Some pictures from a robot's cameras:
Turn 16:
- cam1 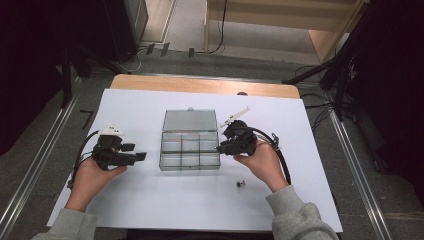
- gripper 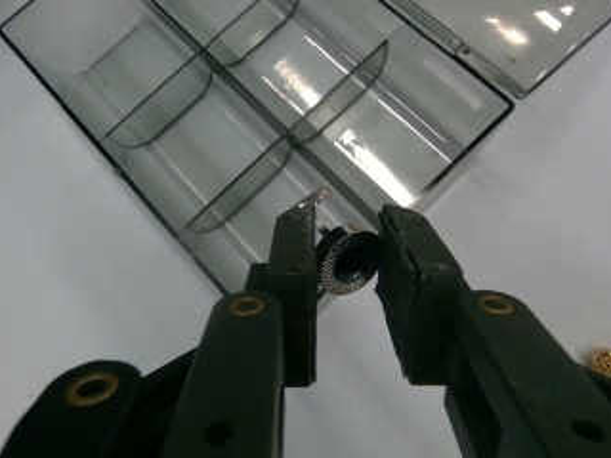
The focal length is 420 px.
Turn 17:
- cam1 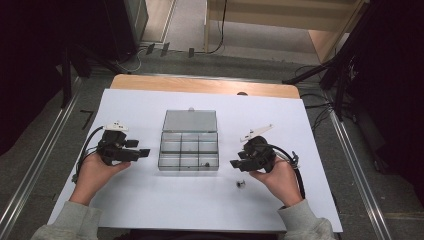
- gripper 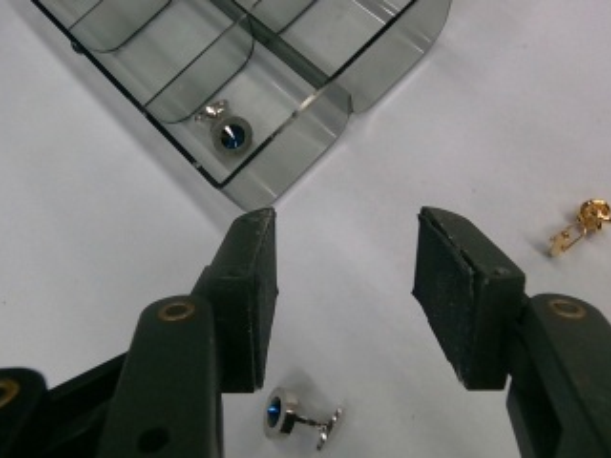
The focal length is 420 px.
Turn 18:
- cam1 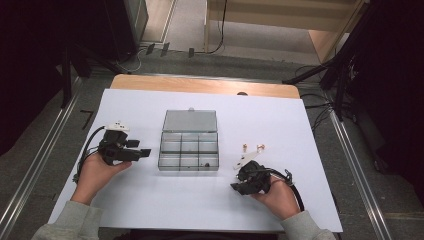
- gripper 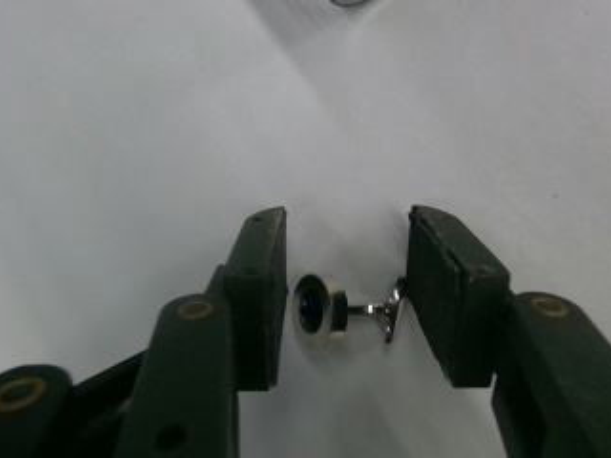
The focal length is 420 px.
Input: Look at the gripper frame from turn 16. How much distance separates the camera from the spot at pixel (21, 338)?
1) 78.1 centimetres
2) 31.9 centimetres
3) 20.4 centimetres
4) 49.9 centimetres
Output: 3
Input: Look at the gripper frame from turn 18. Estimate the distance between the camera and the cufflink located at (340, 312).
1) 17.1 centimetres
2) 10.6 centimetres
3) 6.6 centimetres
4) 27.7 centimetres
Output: 2
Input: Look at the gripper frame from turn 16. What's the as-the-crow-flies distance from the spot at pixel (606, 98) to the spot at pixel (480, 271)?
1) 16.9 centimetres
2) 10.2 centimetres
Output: 2
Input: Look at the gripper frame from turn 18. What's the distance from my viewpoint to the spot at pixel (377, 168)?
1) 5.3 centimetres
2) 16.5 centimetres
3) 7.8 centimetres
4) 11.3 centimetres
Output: 4
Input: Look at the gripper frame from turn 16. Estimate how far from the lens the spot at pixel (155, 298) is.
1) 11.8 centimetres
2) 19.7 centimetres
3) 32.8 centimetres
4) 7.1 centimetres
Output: 2
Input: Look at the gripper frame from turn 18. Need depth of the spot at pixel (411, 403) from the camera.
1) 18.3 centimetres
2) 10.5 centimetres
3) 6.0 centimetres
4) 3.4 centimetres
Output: 2
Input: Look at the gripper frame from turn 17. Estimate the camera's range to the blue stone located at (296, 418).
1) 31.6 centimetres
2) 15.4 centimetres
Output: 2
